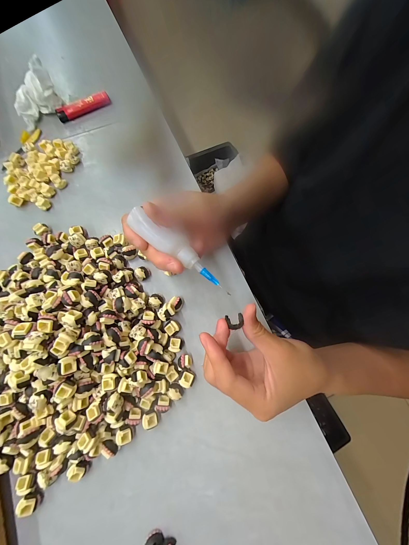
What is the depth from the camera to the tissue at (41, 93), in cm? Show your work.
Edges: (30, 58), (60, 106)
Actual span parallel to the image plane ≈ 8.1 cm
Span in the image = √((60 − 30)² + (106 − 58)²) = 57 px
Focal length ≈ 210 px
Distance from the camera = focal length × actual span / span in the image = 210 × 8.1 / 57 = 29.8 cm
